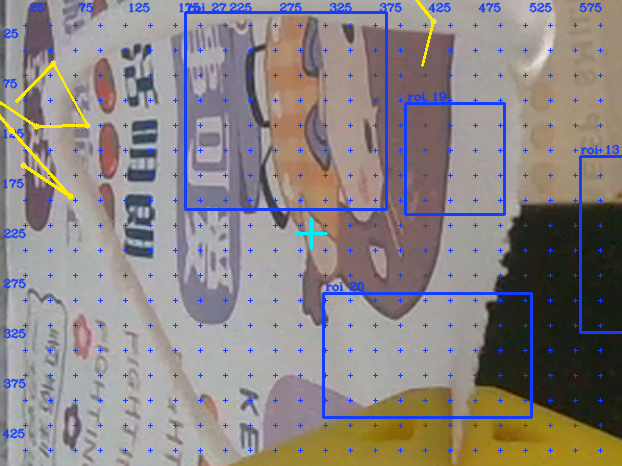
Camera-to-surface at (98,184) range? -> About 0.226 m.
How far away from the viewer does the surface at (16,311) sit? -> That's 0.305 m.
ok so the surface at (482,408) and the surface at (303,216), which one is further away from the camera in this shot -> Farther: the surface at (303,216)
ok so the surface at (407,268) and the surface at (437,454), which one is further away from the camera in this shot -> The surface at (407,268) is deeper.
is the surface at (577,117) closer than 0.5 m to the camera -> Yes
